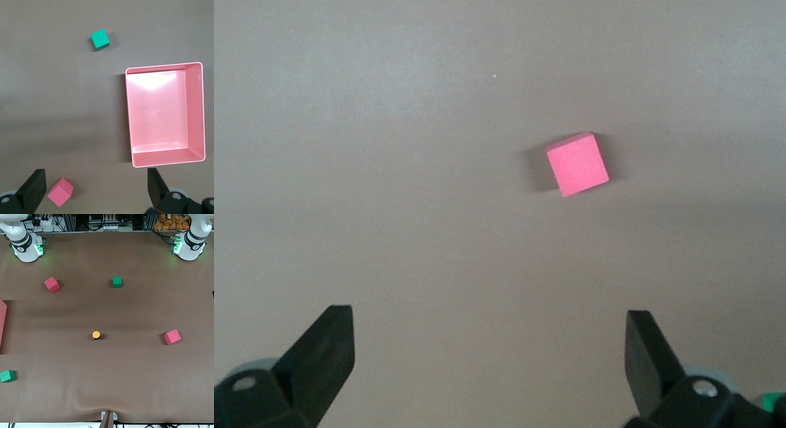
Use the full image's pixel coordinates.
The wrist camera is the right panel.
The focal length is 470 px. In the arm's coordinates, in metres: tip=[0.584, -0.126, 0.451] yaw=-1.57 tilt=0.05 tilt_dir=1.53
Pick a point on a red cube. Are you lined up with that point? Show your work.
Red cube: pixel (577, 164)
Spot straight below the gripper: (528, 177)
Error right in the picture ≈ 0.060 m
Error up in the picture ≈ 0.022 m
Picture right, in the arm's axes = (cos(yaw), sin(yaw)) = (cos(-1.57), sin(-1.57)) = (0.001, -1.000)
Picture up, in the arm's axes = (-sin(yaw), cos(yaw)) = (1.000, 0.001)
Move = error right × picture right + error up × picture up = 0.060 × (0.001, -1.000) + 0.022 × (1.000, 0.001) = (0.022, -0.060) m
New position = tip + move = (0.584, -0.126) + (0.022, -0.060) = (0.606, -0.186) m
Distance to move = √(0.022² + (-0.060)²) = 0.064 m
Lined up (within 0.02 m)? 0.064 ≥ 0.02, so no
